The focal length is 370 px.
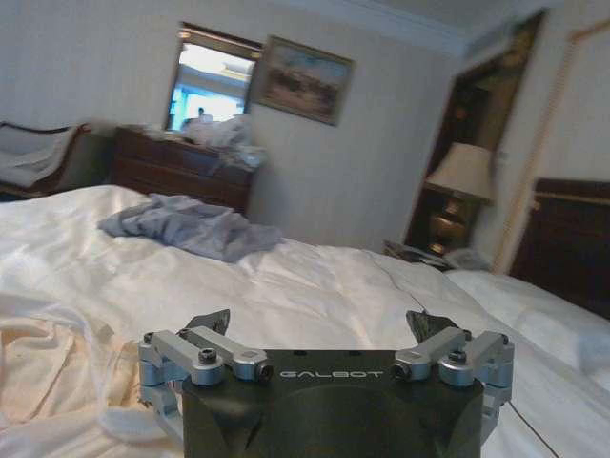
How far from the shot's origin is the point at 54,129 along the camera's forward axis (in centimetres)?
341.2

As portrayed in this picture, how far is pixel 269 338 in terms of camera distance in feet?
2.275

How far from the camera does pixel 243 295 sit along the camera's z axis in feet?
2.894

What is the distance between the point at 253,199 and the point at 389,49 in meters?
1.900

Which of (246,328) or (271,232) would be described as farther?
(271,232)

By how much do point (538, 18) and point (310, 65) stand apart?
179.3 centimetres

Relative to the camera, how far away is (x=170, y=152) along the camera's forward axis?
3.038 meters

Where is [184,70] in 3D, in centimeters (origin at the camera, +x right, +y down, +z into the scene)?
(-104.6, -145.1, 334.8)

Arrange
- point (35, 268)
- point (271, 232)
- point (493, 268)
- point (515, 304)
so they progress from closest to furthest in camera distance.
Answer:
point (35, 268)
point (515, 304)
point (271, 232)
point (493, 268)

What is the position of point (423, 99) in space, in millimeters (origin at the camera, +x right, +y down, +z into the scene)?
(1172, -1252, 3544)

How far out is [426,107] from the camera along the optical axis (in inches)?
140.11

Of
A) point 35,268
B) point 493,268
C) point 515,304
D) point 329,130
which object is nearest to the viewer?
point 35,268

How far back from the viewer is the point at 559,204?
173.7 centimetres

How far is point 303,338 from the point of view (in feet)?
2.375

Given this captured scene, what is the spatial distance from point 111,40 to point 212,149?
1405 mm

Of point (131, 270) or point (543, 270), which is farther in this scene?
point (543, 270)

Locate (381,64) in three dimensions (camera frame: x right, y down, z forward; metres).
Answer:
(0.757, -1.556, 3.472)

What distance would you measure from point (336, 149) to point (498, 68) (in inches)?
57.87

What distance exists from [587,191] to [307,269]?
1.289 metres

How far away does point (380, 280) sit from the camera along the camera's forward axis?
1157mm

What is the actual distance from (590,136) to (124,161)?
10.131 ft

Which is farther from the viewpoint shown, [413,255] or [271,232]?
[413,255]

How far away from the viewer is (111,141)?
122.69 inches
